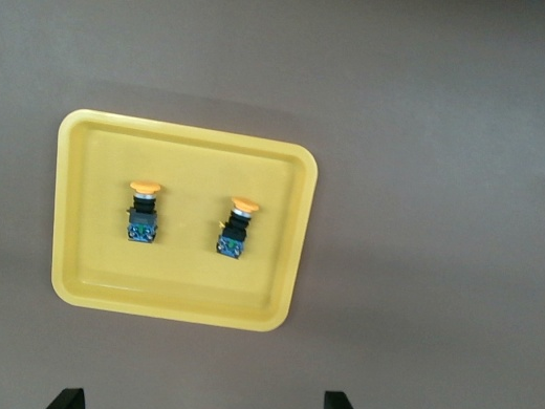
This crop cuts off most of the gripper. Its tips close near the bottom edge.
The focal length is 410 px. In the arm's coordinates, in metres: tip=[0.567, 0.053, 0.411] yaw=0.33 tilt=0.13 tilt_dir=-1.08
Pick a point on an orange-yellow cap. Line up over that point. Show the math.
Orange-yellow cap: pixel (144, 188)
Going straight down, the gripper lands at: (218, 222)
Offset right in the picture ≈ -0.097 m
Offset up in the picture ≈ 0.052 m
Picture right, in the arm's axes = (cos(yaw), sin(yaw)) = (cos(0.33), sin(0.33)) = (0.946, 0.324)
Picture up, in the arm's axes = (-sin(yaw), cos(yaw)) = (-0.324, 0.946)
Move = offset right * picture right + offset up * picture up = -0.097 * (0.946, 0.324) + 0.052 * (-0.324, 0.946) = (-0.109, 0.018) m
Goal = tip + move = (0.567, 0.053) + (-0.109, 0.018) = (0.458, 0.071) m
Length of the move = sqrt((-0.109)^2 + 0.018^2) = 0.110 m
Lined up already (within 0.02 m)? 0.110 >= 0.02, so no
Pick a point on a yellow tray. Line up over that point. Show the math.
Yellow tray: pixel (176, 278)
Going straight down, the gripper lands at: (218, 222)
Offset right in the picture ≈ -0.064 m
Offset up in the picture ≈ -0.081 m
Picture right, in the arm's axes = (cos(yaw), sin(yaw)) = (cos(0.33), sin(0.33)) = (0.946, 0.324)
Picture up, in the arm's axes = (-sin(yaw), cos(yaw)) = (-0.324, 0.946)
Move = offset right * picture right + offset up * picture up = -0.064 * (0.946, 0.324) + (-0.081) * (-0.324, 0.946) = (-0.034, -0.097) m
Goal = tip + move = (0.567, 0.053) + (-0.034, -0.097) = (0.533, -0.044) m
Length of the move = sqrt((-0.034)^2 + (-0.097)^2) = 0.103 m
Lined up already (within 0.02 m)? 0.103 >= 0.02, so no
